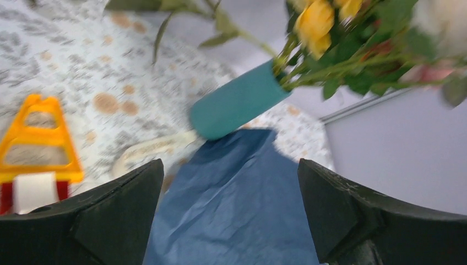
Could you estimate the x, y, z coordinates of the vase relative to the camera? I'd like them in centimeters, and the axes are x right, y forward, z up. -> 0.6, 43.9, 6.0
